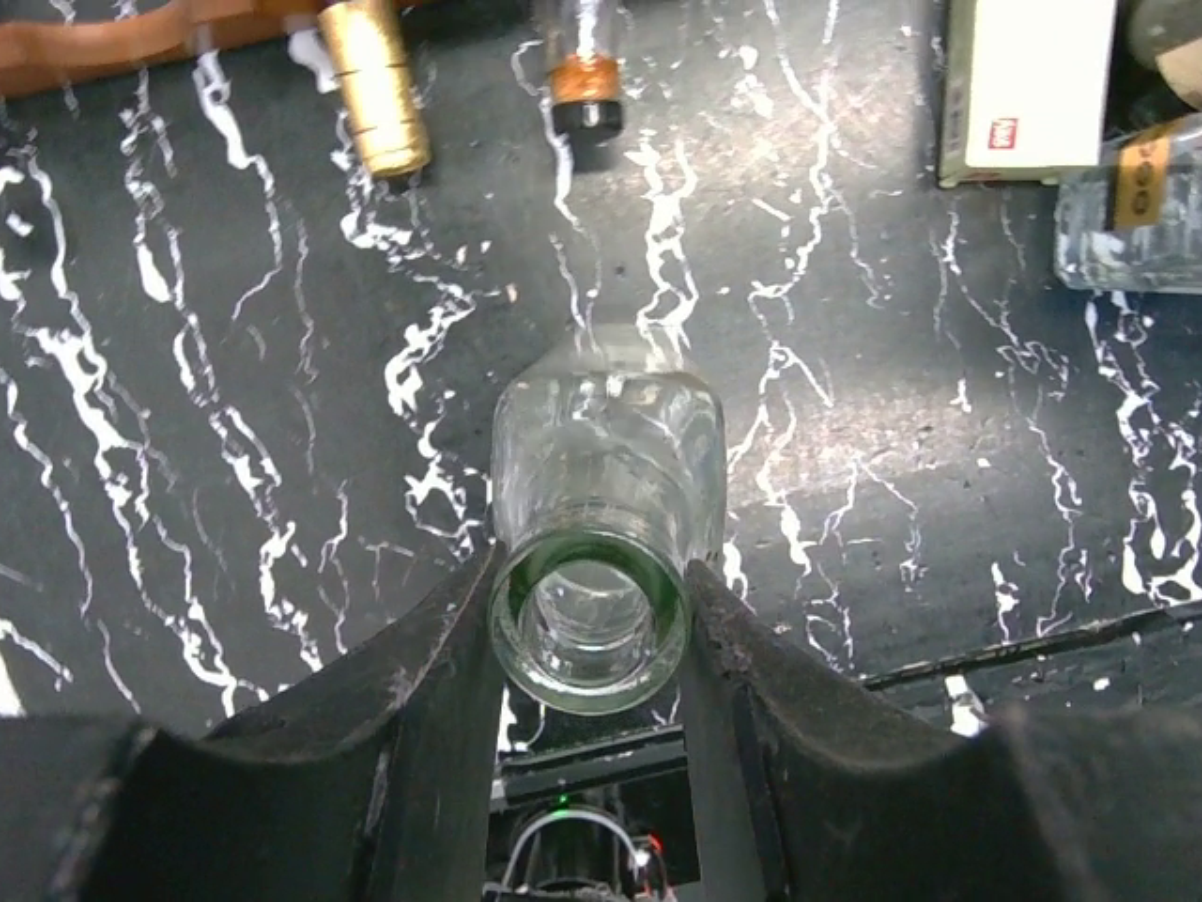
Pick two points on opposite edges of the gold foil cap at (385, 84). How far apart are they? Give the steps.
Actual size ≈ 2.7 cm
Edge pixels: (343, 95), (410, 78)
Apparent size = √((410 − 343)² + (95 − 78)²) = 69 px
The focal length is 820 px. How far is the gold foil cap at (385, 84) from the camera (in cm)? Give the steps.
Depth = focal length × actual size / apparent size = 820 × 2.7 / 69 = 32.1 cm
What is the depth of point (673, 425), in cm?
15.2
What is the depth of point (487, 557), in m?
0.136
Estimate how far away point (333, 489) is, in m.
0.398
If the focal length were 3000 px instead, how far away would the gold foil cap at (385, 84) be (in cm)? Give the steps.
Depth = focal length × actual size / apparent size = 3000 × 2.7 / 69 = 117.4 cm
